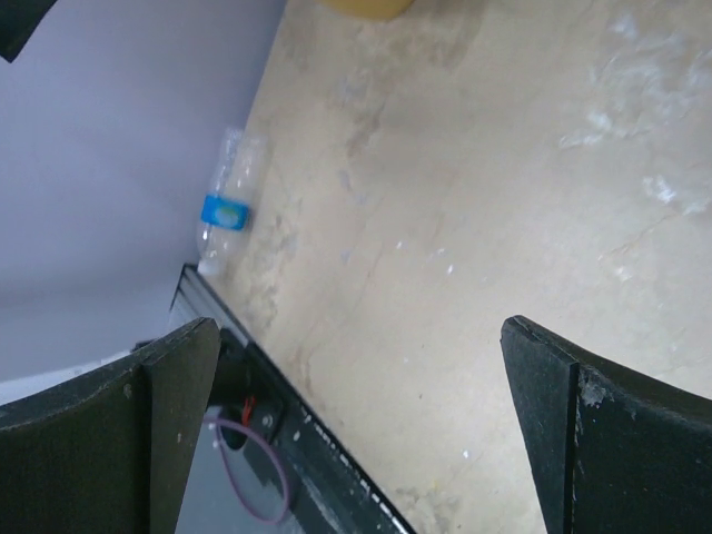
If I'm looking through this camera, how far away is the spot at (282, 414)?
It's 60.5 cm away.

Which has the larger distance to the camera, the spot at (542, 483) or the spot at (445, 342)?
The spot at (445, 342), it's more distant.

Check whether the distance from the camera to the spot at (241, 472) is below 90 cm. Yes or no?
yes

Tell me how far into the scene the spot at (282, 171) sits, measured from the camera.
Maybe 68.2 cm.

